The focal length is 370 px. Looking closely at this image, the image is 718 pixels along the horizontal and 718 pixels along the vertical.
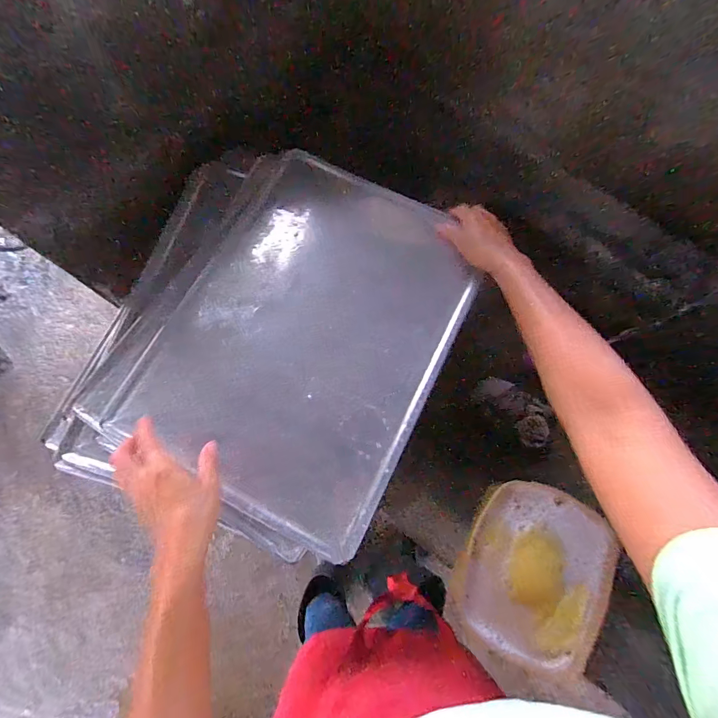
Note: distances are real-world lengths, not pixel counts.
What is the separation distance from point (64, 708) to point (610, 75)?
1.933 metres

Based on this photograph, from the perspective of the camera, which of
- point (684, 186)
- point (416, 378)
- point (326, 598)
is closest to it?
point (416, 378)

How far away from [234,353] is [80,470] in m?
0.224

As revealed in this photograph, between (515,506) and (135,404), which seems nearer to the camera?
(135,404)

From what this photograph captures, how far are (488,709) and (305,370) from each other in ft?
1.108

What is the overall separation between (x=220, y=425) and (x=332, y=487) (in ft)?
0.485

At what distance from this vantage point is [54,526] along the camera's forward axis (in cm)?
110.2

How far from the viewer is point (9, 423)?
4.113ft

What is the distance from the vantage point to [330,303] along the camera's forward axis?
49.4 centimetres

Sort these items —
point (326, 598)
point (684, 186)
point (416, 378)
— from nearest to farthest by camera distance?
point (416, 378), point (684, 186), point (326, 598)

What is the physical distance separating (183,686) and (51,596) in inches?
45.17

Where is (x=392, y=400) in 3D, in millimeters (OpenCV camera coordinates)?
(40, 50, 445)

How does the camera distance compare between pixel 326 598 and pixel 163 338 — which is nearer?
pixel 163 338

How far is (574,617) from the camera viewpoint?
44.9 cm

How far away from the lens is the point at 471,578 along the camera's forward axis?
47.3cm

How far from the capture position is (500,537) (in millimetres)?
480

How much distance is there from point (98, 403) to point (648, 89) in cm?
83.4

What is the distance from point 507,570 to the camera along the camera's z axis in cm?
47.0

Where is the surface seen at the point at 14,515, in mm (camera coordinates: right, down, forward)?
(-1035, 472, 1105)

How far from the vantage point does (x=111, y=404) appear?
43.7 cm

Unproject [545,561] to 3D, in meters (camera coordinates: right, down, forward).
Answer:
(0.237, 0.258, 0.468)

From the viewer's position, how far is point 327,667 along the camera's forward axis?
0.515 m
